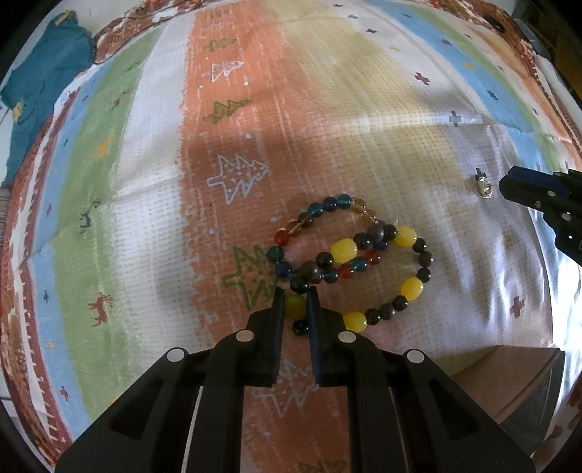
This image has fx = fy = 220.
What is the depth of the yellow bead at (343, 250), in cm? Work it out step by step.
True size ≈ 1.5 cm
Edges: (332, 256), (356, 244)
Size in the image = √((356 − 332)² + (256 − 244)²) = 27 px
Distance from the camera = focal length × true size ÷ size in the image = 220 × 1.5 ÷ 27 = 12.2 cm
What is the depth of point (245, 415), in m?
0.10
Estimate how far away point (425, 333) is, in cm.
11.5
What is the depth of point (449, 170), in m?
0.13
